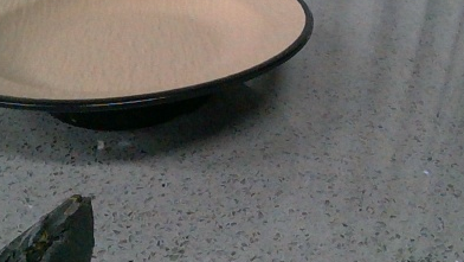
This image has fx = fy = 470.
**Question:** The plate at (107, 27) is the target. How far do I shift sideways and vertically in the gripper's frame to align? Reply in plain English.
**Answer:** The alignment correction needed for the plate at (107, 27) in the end effector's frame is 97 millimeters to the left and 46 millimeters down.

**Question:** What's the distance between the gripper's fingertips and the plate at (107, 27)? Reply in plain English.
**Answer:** From the end effector fingertips to the plate it is 253 millimeters.

